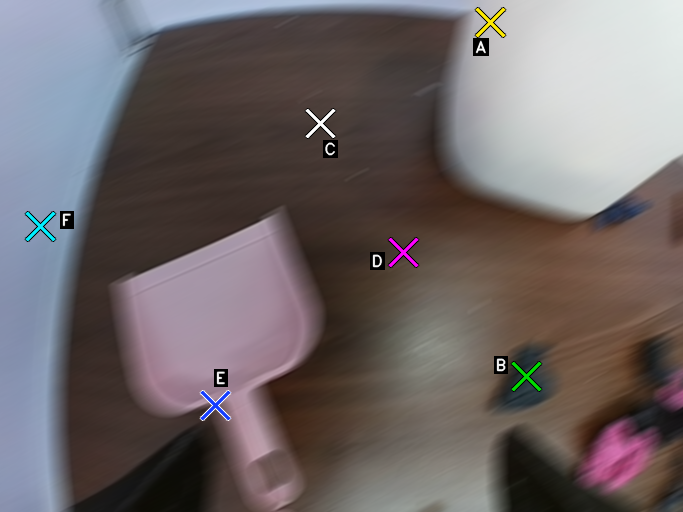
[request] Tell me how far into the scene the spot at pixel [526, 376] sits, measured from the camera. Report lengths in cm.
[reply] Maybe 24.3cm.
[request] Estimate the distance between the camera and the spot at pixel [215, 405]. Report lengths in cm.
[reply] 24.1cm or so.
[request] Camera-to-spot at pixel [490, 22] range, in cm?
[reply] Roughly 17.1cm.
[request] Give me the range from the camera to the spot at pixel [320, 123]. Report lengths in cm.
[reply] Close to 32.9cm.
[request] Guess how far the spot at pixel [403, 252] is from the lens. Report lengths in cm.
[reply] Roughly 28.6cm from the viewpoint.
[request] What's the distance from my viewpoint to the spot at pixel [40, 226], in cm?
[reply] Maybe 26.5cm.
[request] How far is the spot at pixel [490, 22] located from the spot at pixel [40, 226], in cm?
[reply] My estimate is 41.9cm.
